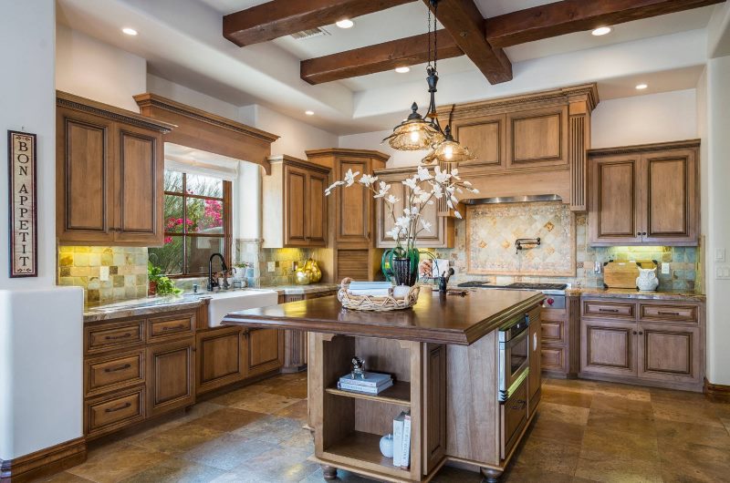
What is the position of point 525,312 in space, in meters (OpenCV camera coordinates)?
(1.01, 0.45, 3.02)

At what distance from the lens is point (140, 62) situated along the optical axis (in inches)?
156

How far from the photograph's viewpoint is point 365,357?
111 inches

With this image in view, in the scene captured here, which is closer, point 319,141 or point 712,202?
point 712,202

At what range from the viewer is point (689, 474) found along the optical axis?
2.71 metres

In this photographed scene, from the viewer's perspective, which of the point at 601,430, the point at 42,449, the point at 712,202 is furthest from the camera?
the point at 712,202

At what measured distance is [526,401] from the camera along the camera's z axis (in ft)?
10.4

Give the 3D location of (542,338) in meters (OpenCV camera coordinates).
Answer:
(1.78, 0.98, 4.79)

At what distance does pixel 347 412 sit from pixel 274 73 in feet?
10.5

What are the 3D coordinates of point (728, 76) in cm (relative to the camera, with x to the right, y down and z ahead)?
(309, -141, 405)

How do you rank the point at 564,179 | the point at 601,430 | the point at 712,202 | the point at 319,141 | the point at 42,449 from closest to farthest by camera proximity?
the point at 42,449
the point at 601,430
the point at 712,202
the point at 564,179
the point at 319,141

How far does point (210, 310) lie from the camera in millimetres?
3949

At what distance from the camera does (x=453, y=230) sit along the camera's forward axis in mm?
5805

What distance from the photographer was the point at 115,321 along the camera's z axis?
3.16 metres

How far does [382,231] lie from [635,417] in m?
3.32

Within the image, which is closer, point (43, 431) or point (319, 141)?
point (43, 431)

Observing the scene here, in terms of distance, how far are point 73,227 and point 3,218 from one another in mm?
489

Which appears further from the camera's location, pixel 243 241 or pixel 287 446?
pixel 243 241

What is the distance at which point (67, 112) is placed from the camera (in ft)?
10.2

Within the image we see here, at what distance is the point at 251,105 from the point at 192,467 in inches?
146

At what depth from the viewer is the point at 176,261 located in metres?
4.63

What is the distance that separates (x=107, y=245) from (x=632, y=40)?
15.8 ft

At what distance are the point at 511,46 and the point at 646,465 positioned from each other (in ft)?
11.7
